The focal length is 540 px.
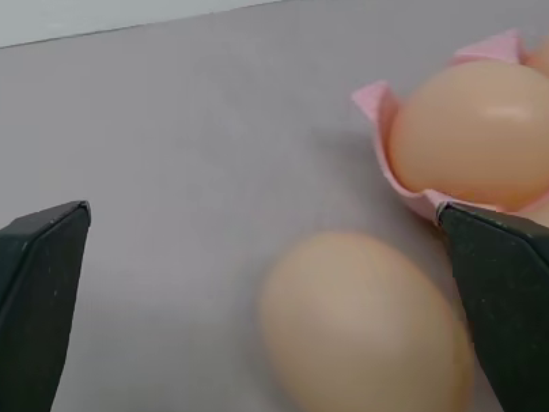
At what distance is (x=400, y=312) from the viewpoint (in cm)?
10.3

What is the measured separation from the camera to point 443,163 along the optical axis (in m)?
0.13

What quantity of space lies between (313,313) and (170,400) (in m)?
0.04

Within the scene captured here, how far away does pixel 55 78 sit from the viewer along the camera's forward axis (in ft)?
0.57

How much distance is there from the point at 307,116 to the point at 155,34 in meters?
0.07

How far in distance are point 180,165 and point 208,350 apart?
58 mm

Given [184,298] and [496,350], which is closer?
[496,350]

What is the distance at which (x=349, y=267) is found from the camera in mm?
106

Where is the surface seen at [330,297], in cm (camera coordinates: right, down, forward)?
(1.0, 1.7, 10.3)

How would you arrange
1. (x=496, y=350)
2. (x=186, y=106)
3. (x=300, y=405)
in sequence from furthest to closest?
(x=186, y=106) > (x=300, y=405) > (x=496, y=350)

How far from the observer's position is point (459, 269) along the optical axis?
0.343ft

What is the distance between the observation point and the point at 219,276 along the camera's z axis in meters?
0.14

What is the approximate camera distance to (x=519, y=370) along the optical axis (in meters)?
0.08

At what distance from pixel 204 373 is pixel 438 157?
0.07m

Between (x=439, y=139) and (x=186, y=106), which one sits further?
(x=186, y=106)

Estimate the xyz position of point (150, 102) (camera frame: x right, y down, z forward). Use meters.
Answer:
(-0.041, -0.034, 0.171)

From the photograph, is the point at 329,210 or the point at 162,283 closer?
the point at 162,283

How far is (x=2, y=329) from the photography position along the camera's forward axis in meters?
0.06

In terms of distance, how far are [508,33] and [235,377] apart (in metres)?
0.12

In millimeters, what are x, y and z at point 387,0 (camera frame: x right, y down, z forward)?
(45, -82, 217)

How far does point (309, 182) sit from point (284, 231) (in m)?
0.02

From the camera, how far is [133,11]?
197 millimetres

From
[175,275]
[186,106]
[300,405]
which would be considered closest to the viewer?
[300,405]
